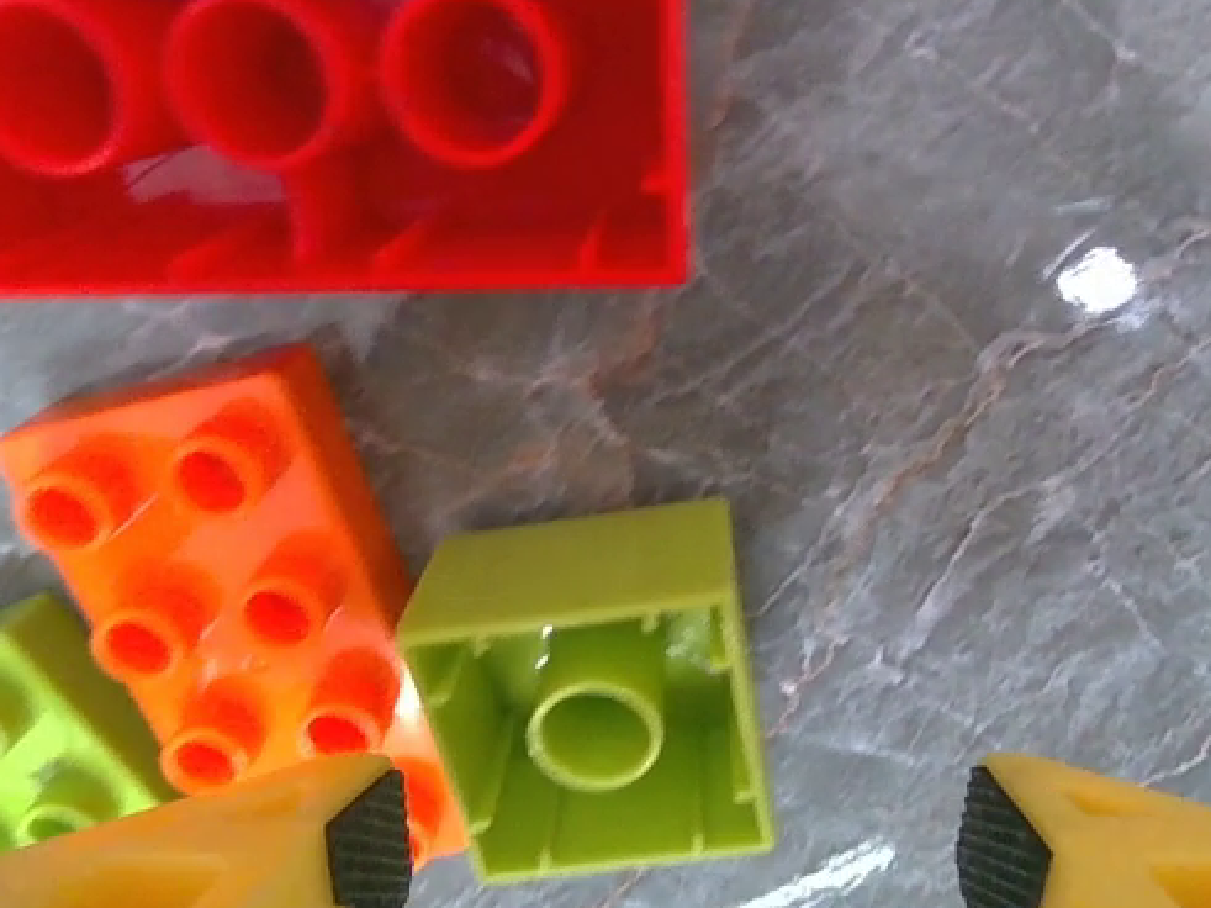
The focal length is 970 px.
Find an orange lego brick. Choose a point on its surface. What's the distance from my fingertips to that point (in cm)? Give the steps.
Where the fingertips would meet: at (684, 796), depth ≈ 9.3 cm
Orange lego brick: at (203, 509), depth ≈ 9.5 cm
Forward = object depth - fingertip depth = 9.5 - 9.3 = 0.2 cm
Right of the fingertips ≈ -4.8 cm
Down from the fingertips ≈ -2.8 cm
Straight-line distance = sqrt(forward^2 + right^2 + down^2) = sqrt(0.2^2 + (-4.8)^2 + (-2.8)^2) = 5.6 cm
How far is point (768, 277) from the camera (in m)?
0.098
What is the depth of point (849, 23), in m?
0.088
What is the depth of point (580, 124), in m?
0.089
